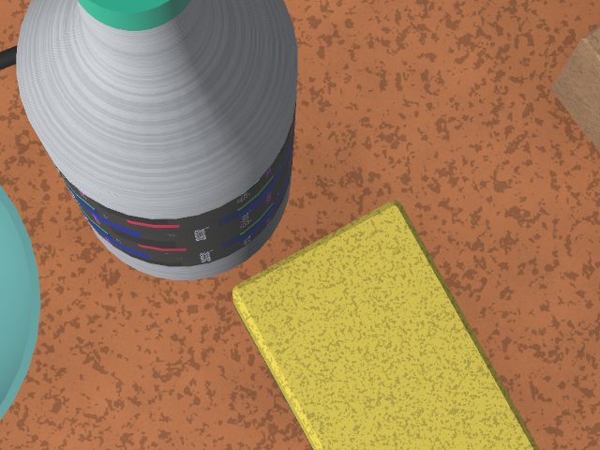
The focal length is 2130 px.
Query: How far into the scene is the point at (287,296), counting from the camera?
Result: 71.5 cm
Query: camera to the point at (303,96) distance pls
Result: 76.4 cm
Query: How far off is the point at (293,322) from the point at (425,115)?
Result: 9.9 cm
Query: distance the point at (105,372) and the point at (289,400)
Result: 7.1 cm
Query: What distance is there between the point at (303,96) and the point at (393,211)?
Result: 6.8 cm
Query: What's the range from the camera to the point at (393,211)?
Result: 72.0 cm
